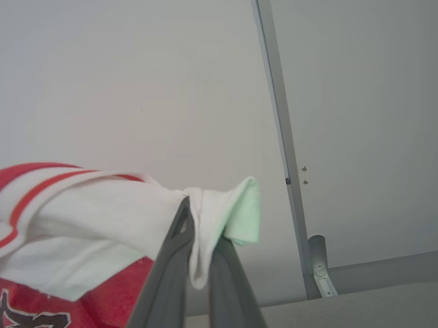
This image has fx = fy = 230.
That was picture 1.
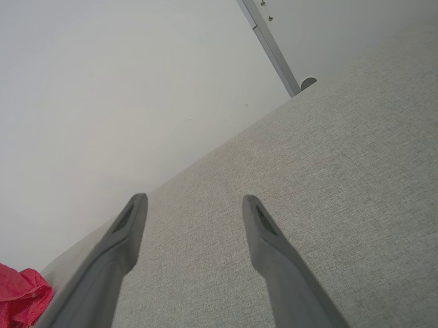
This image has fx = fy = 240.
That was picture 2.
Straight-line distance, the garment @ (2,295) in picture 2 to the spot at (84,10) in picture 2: 57.1 centimetres.
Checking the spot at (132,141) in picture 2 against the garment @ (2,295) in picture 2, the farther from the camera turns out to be the spot at (132,141) in picture 2.
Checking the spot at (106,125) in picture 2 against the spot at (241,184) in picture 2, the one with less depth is the spot at (241,184) in picture 2.
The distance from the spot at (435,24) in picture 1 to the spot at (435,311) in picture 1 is 49.0 centimetres.
